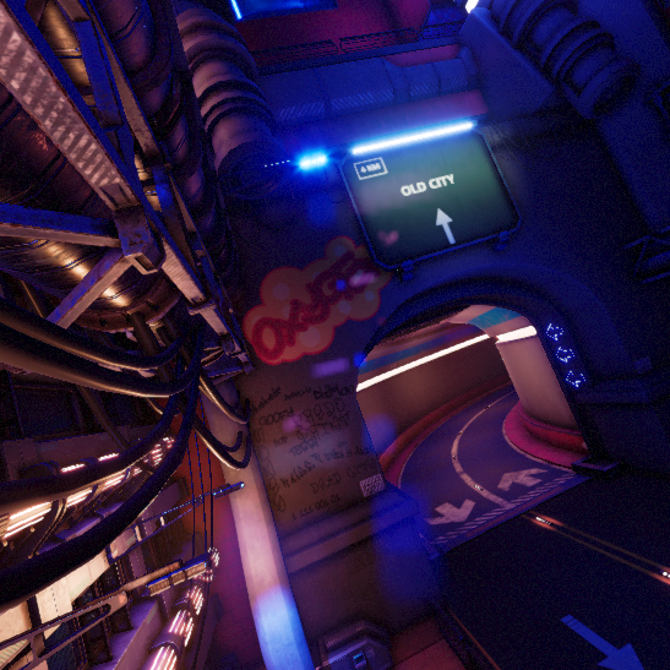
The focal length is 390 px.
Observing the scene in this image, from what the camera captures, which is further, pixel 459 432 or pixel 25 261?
pixel 459 432

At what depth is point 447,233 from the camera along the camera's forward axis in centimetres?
1749

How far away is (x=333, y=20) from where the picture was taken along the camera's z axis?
31980 mm

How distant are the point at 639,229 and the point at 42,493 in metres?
25.8

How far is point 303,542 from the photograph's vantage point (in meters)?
14.9

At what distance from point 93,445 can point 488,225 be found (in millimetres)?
17195

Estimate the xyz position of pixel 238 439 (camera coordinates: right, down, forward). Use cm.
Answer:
(-309, 332, 1293)

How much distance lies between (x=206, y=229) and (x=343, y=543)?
39.0 ft

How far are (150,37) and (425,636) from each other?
17.6 metres

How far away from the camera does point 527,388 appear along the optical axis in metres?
29.5

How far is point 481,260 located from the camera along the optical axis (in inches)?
717

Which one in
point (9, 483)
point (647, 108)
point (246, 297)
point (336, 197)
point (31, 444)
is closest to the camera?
point (9, 483)

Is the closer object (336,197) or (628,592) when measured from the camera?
(628,592)

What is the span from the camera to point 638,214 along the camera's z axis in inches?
787

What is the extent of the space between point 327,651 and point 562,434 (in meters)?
19.7

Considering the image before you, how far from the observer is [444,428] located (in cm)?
4699

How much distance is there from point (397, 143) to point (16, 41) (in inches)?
731

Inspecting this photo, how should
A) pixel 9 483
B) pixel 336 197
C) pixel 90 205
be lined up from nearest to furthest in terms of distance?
pixel 9 483, pixel 90 205, pixel 336 197

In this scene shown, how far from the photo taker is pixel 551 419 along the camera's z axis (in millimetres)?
27162

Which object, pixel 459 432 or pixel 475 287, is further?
pixel 459 432

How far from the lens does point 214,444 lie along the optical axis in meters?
7.18

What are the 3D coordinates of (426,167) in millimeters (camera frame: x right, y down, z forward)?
(4348, -7930, 17946)

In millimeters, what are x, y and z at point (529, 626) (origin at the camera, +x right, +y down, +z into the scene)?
(6260, 9298, 12777)
